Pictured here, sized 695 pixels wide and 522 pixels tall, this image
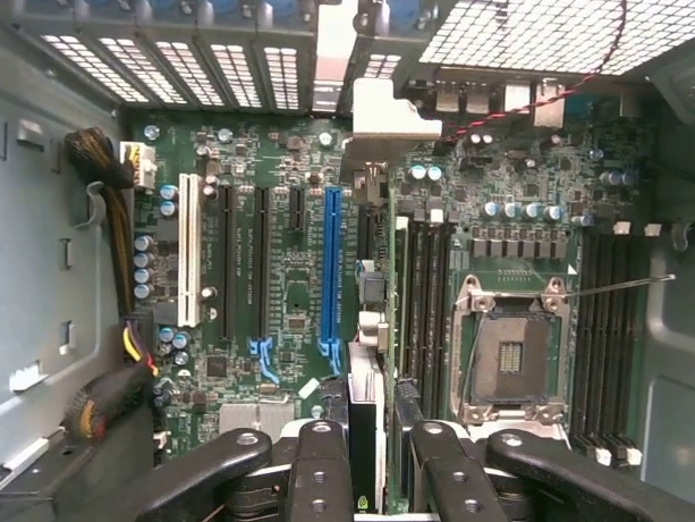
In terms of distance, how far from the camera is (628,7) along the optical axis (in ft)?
0.569

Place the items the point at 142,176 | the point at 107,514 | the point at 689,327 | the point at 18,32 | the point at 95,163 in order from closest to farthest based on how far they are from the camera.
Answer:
the point at 107,514
the point at 18,32
the point at 95,163
the point at 142,176
the point at 689,327

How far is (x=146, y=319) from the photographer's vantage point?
24.8 centimetres

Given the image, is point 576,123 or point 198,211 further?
point 576,123

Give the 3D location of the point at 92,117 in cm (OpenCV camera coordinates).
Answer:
(-12.8, -7.2, 22.1)

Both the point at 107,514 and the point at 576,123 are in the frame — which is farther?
the point at 576,123

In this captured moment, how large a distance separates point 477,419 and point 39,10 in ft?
0.954

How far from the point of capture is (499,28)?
0.635ft

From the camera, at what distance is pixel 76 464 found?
174 mm

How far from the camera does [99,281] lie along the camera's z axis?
0.232 m

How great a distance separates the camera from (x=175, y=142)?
25.7cm

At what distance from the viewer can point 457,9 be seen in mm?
179

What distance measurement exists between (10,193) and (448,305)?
0.739 ft

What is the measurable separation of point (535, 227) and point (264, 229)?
0.167 metres

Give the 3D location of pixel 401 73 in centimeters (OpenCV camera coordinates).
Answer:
(2.3, -8.1, 19.2)

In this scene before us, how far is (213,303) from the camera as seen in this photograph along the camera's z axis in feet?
0.861

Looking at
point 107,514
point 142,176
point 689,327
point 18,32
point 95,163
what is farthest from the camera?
point 689,327

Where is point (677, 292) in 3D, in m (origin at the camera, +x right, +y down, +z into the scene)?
(0.203, 0.019, 0.273)

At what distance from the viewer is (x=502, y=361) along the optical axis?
0.925 feet

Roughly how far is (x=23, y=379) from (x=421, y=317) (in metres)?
0.200

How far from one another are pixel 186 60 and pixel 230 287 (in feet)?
0.400

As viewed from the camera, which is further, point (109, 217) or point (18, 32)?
point (109, 217)

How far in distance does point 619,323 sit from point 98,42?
1.050ft
